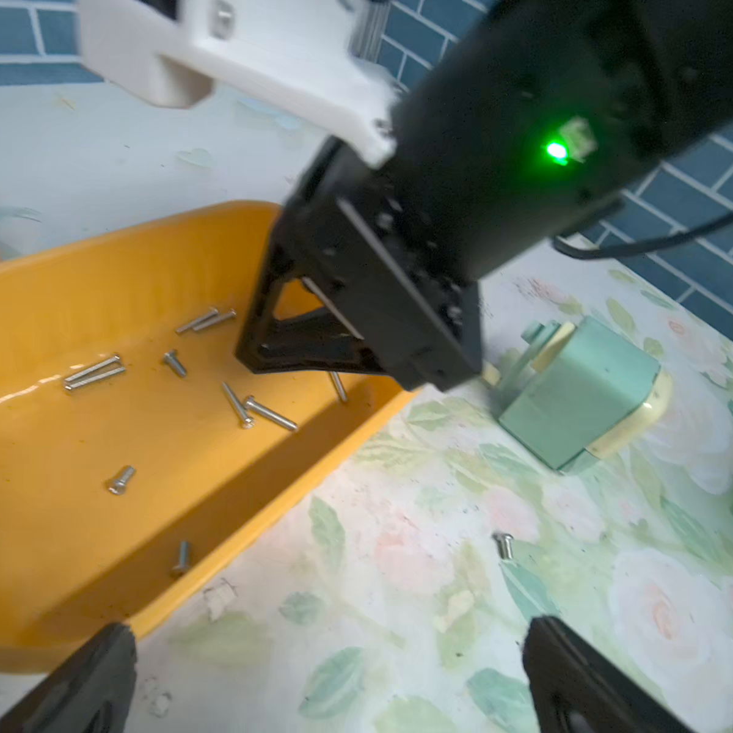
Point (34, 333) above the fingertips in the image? Yes.
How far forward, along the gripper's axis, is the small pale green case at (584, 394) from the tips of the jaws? Around 0.159 m.
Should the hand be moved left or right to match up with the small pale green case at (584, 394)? Right.
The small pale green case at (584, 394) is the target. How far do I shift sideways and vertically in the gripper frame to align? Right 0.153 m and down 0.028 m.
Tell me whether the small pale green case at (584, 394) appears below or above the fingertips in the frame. Above.
